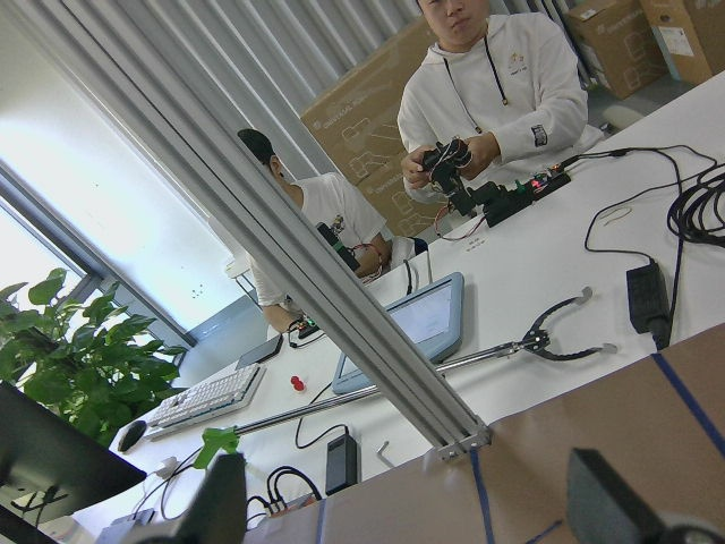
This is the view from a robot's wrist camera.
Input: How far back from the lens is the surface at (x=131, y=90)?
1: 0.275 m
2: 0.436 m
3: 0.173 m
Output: 2
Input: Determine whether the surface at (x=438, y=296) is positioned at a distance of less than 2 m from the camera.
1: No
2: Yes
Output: 2
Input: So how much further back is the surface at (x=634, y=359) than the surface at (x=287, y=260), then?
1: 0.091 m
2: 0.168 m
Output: 2
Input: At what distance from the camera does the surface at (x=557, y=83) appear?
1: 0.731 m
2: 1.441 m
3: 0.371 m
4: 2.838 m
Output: 2
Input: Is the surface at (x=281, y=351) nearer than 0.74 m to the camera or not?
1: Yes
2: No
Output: 2
